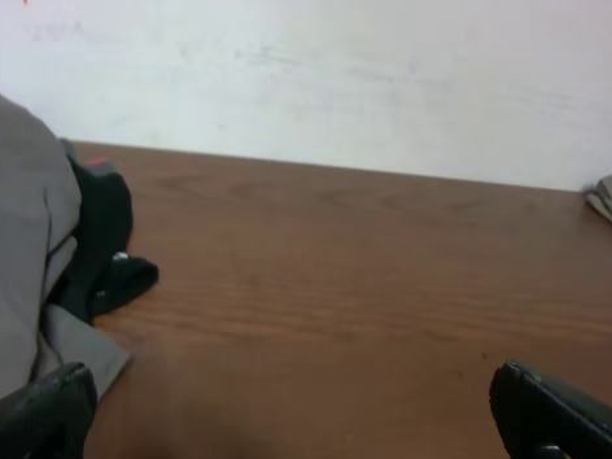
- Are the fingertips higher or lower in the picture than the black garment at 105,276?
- lower
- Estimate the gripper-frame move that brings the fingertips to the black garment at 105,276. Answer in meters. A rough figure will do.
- left by 0.15 m, then down by 0.10 m, then forward by 0.21 m
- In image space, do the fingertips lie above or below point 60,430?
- above
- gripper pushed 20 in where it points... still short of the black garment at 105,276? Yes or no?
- no
